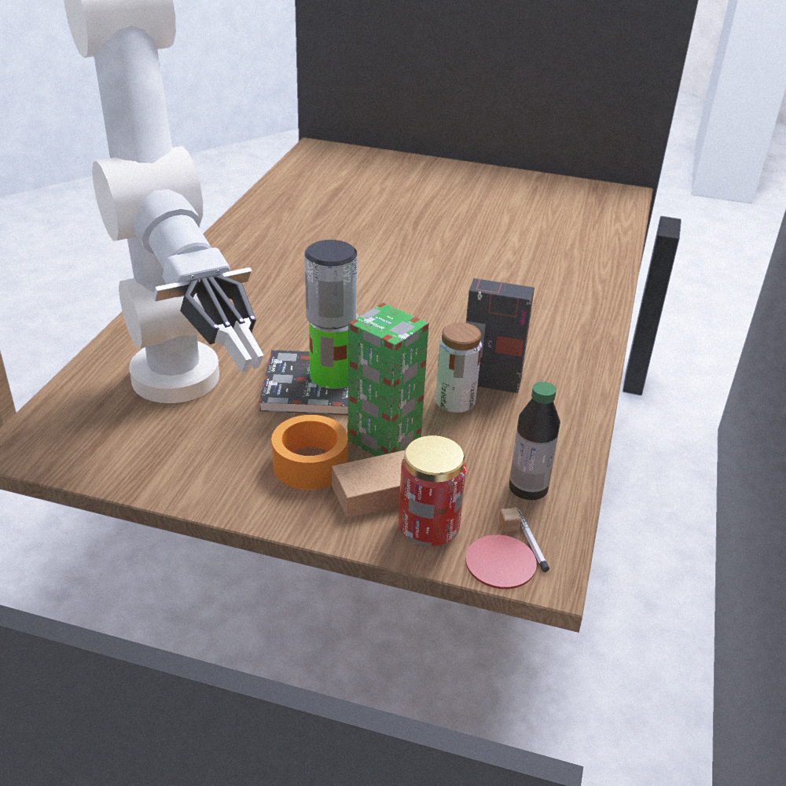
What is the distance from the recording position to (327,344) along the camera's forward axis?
1.354 m

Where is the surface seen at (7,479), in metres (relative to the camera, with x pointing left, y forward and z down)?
(0.520, 1.251, 0.116)

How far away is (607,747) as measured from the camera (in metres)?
1.665

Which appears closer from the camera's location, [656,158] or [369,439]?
[369,439]

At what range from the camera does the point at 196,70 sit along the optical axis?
3.643 meters

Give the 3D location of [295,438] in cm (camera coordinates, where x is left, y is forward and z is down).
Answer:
(13.6, 130.2, 6.4)

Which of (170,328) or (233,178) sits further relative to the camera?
(233,178)

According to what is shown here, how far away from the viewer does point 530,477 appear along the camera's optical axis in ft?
4.016

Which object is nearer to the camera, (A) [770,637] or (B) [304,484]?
(B) [304,484]

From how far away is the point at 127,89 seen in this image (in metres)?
1.131

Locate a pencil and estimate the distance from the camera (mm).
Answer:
(533, 543), 1169 mm

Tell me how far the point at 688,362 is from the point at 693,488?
560 millimetres

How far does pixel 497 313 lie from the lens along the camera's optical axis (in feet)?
4.495

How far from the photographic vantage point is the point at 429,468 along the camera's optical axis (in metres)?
1.104

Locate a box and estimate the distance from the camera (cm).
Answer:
(386, 380), 121.9 cm

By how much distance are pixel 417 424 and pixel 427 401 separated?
11.2 cm

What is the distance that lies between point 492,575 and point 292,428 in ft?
1.148

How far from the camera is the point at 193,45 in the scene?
3587 millimetres

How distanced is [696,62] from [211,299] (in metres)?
4.177
